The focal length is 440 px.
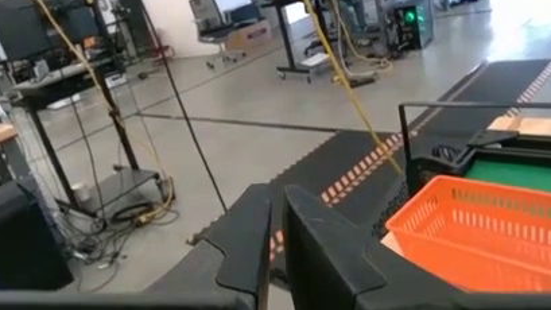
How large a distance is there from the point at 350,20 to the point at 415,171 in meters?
4.66

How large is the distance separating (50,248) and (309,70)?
3.29m

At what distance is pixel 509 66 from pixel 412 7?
4.654ft

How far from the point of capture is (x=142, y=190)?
10.006ft

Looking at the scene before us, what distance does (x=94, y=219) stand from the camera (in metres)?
2.79

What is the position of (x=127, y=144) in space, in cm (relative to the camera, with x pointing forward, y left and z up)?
(319.5, 112.0, 7.6)

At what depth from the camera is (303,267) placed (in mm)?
85

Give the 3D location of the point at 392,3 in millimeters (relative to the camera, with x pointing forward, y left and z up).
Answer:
(4708, -1242, 1626)

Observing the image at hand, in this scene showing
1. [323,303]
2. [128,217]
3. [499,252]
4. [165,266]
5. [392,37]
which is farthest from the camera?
[392,37]

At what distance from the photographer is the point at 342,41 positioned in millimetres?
4998

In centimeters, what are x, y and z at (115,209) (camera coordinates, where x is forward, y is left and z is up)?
(288.2, 108.8, -36.9)

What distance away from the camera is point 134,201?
2953 mm

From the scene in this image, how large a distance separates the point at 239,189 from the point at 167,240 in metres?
0.58

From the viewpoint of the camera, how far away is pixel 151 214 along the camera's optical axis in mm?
2791

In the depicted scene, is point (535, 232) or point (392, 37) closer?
point (535, 232)

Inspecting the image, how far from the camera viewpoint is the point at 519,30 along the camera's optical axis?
437.0 cm

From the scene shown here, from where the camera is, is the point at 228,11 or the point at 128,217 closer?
the point at 128,217

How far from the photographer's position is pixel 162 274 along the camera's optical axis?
2.21 meters

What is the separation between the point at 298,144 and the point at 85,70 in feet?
5.15

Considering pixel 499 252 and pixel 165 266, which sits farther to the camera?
pixel 165 266

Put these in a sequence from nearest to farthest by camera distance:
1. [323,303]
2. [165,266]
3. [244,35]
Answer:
[323,303]
[165,266]
[244,35]

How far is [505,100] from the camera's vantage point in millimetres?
3053

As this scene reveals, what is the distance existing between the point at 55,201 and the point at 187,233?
3.808ft
